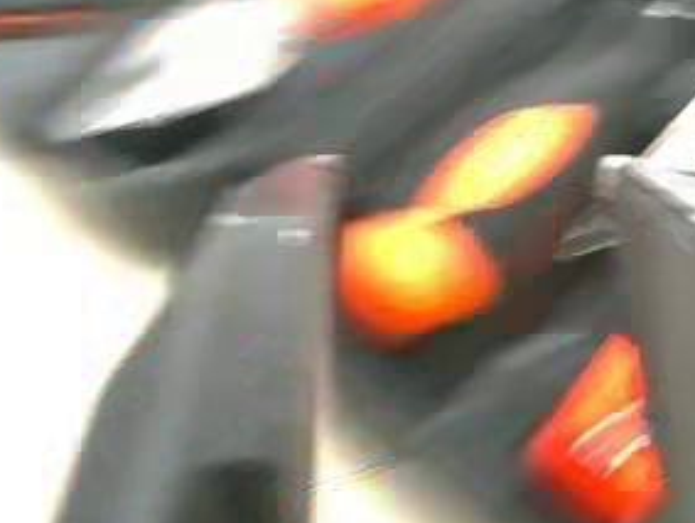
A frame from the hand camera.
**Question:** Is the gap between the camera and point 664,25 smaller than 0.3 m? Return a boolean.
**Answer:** True

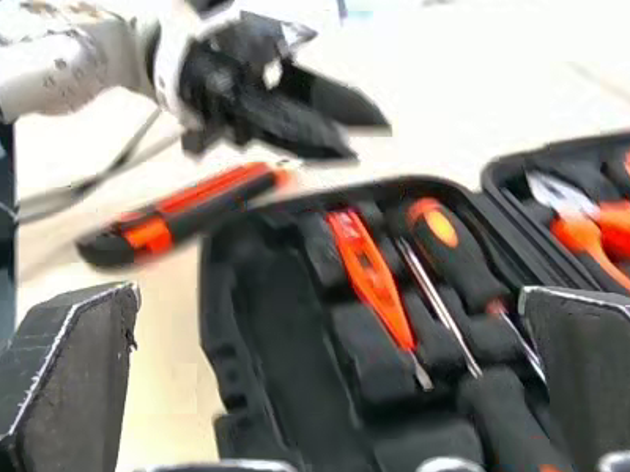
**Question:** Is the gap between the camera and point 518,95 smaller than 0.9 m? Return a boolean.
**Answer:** True

